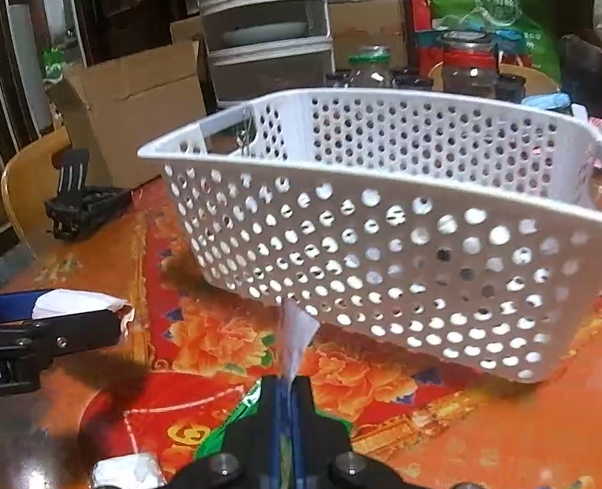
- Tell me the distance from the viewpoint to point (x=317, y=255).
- It's 8.0 inches away.
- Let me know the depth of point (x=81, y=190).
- It's 16.3 inches away.
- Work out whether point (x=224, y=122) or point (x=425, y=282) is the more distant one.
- Probably point (x=224, y=122).
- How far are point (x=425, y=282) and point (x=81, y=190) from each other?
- About 16.4 inches apart.
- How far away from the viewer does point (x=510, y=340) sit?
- Depth: 6.7 inches.
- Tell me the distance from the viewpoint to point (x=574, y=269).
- I'd say 5.2 inches.
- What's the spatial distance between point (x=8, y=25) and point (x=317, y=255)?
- Approximately 37.7 inches.
